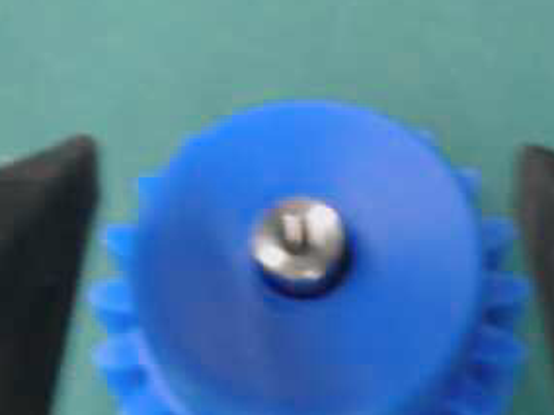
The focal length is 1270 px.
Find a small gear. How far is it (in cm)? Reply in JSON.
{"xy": [311, 357], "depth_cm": 16.6}
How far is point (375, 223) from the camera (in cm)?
17.6
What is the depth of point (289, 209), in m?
0.172
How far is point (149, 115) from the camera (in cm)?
23.5
